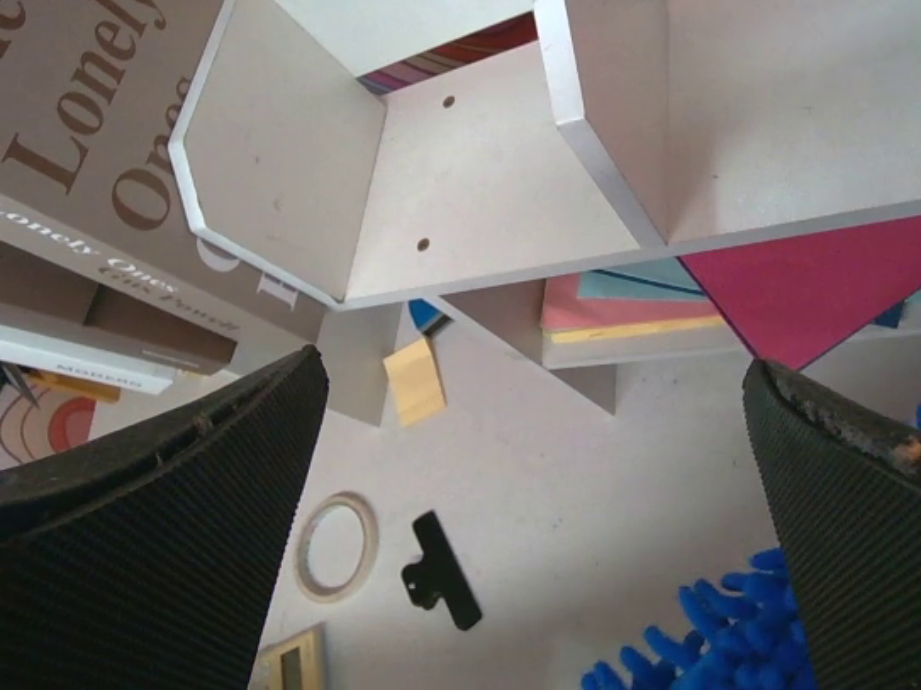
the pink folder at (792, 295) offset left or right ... 14 centimetres right
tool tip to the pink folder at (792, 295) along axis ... 15 centimetres
